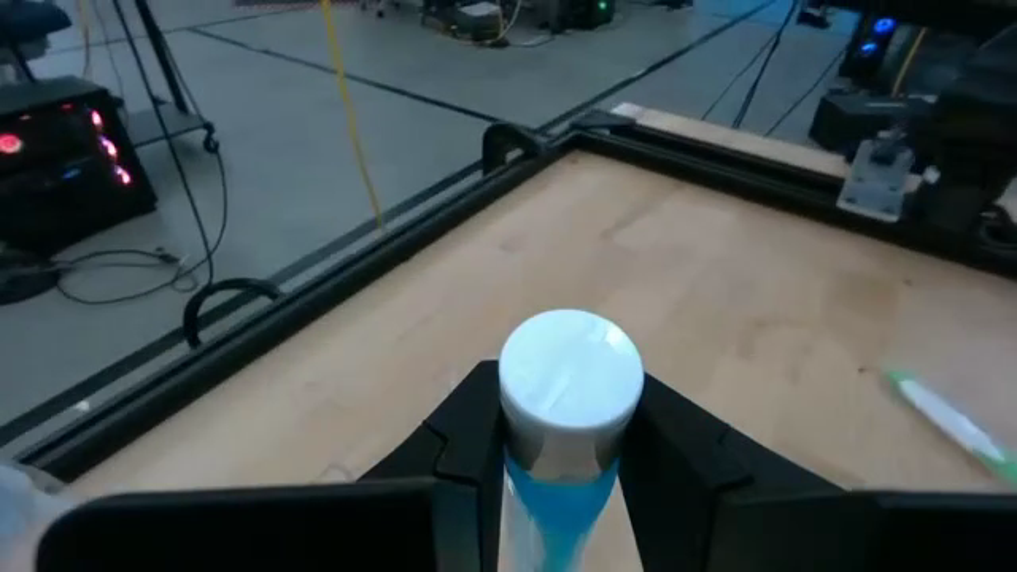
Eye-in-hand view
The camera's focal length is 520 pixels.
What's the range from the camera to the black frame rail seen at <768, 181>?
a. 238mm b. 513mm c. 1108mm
b.

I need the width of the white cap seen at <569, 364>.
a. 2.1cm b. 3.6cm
a.

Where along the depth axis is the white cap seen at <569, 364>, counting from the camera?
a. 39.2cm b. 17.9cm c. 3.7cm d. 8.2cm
d.

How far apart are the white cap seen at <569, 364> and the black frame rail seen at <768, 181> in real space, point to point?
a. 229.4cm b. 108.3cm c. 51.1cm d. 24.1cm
c.

